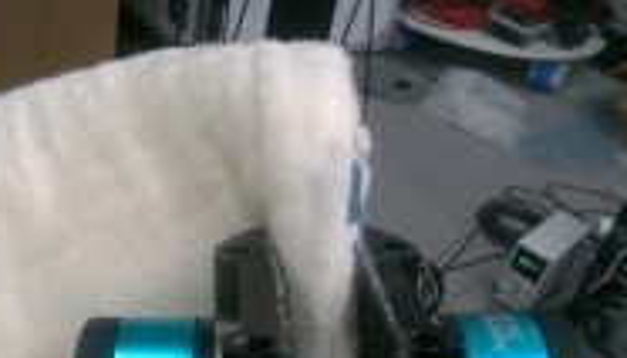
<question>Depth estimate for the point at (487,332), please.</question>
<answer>3.2 inches</answer>
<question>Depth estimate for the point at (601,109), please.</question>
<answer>106.2 inches</answer>
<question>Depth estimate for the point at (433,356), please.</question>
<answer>3.0 inches</answer>
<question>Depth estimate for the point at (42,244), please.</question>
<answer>5.9 inches</answer>
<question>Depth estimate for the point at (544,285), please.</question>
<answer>60.6 inches</answer>
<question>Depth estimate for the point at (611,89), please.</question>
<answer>113.2 inches</answer>
